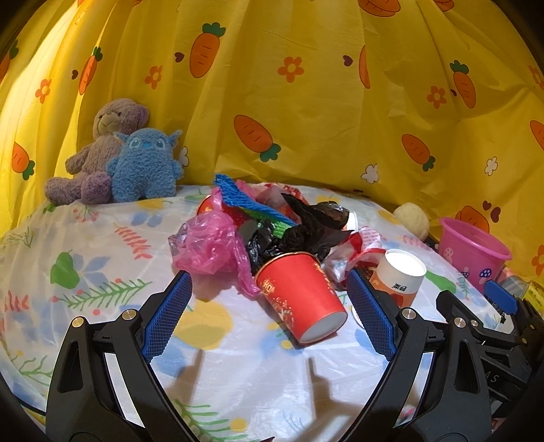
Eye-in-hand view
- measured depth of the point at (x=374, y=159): 518 mm
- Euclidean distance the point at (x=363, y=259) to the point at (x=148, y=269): 281 mm
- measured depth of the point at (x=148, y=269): 239 mm
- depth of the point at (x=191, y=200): 436 mm
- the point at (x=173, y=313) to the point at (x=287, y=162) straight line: 551 mm
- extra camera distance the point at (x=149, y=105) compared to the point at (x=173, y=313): 433 mm
